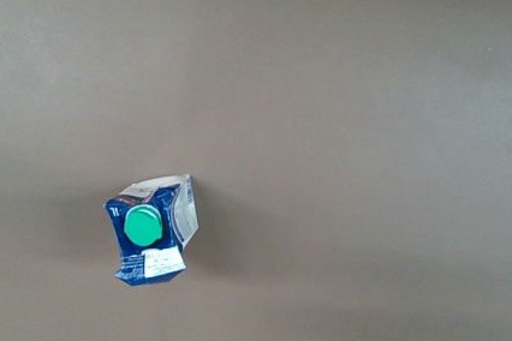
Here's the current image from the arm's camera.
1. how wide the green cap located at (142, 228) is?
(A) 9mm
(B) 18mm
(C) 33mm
C
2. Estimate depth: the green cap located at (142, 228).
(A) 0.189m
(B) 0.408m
B
